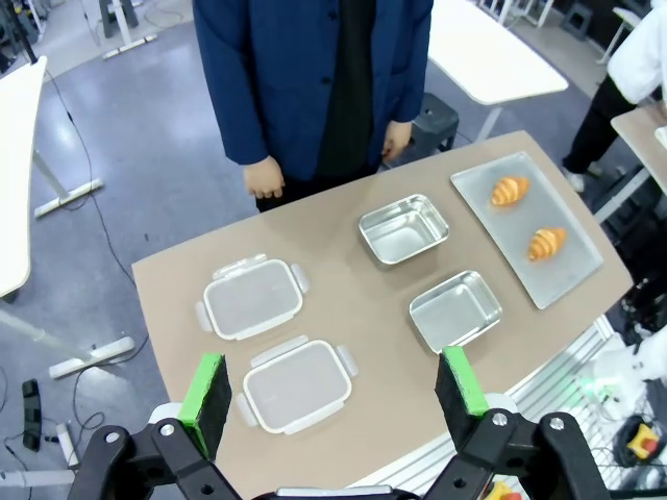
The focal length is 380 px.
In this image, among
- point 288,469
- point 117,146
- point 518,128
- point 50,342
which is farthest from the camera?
point 518,128

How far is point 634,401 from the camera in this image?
743 mm

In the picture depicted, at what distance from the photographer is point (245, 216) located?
6.146ft

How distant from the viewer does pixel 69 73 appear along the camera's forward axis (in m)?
2.380

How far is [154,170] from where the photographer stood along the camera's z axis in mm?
1961

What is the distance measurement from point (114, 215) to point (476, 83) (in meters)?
1.853

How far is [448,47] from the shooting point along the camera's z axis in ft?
4.141

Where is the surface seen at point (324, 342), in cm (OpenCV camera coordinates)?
(-1.7, 16.9, 72.6)

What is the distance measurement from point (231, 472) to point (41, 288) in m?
1.715

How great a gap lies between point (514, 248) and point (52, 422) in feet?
6.586

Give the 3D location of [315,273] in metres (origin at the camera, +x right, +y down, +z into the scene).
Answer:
(-0.037, 0.037, 0.792)

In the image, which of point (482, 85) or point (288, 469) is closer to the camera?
point (288, 469)

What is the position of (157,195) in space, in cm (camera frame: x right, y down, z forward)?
(-95.0, -32.7, 188.7)

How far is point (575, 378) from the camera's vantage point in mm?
856

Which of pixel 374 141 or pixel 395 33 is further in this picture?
pixel 374 141

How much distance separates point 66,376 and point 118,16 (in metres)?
2.676

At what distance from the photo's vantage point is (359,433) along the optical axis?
25.70 inches

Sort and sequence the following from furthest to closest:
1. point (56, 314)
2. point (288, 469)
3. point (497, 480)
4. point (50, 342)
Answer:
point (56, 314)
point (50, 342)
point (497, 480)
point (288, 469)

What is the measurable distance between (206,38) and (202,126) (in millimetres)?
1731

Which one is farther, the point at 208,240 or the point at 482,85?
the point at 482,85

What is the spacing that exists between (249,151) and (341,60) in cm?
25.6

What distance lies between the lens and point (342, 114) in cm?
73.4

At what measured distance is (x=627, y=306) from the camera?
176.2 centimetres
